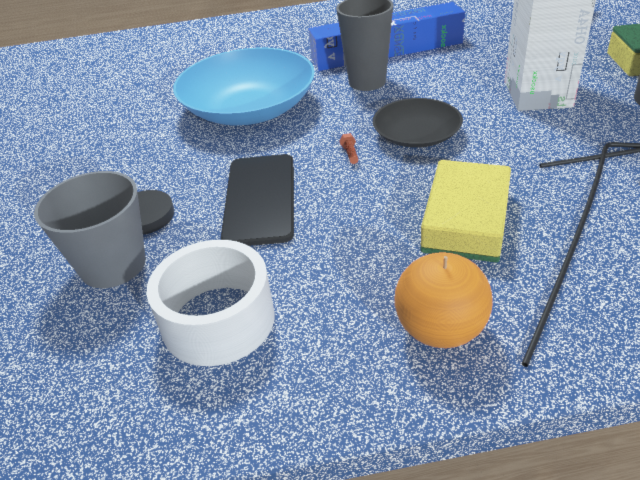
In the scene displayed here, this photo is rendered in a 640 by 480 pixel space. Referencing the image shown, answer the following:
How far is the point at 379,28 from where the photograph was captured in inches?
28.78

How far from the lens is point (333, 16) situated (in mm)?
988

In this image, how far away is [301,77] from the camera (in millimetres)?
781

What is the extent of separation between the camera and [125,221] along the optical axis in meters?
0.513

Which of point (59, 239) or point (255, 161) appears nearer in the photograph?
point (59, 239)

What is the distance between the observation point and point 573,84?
0.697m

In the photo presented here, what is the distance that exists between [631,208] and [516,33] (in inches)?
10.08

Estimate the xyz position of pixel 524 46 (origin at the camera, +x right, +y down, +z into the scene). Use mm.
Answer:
(225, -213, 678)

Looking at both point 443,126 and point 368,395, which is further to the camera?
point 443,126

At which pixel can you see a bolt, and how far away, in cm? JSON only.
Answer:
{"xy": [349, 147], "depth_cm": 66.9}

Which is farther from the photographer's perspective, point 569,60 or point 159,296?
point 569,60

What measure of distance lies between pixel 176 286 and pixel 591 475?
910 millimetres

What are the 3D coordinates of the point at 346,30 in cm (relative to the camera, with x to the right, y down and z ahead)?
(3.2, -25.2, 73.9)

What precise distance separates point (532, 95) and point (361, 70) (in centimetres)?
20.7

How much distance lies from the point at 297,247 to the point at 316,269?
3.6 cm

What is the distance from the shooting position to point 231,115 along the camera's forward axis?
2.274 feet

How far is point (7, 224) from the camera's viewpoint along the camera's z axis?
636 millimetres

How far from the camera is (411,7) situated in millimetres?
989
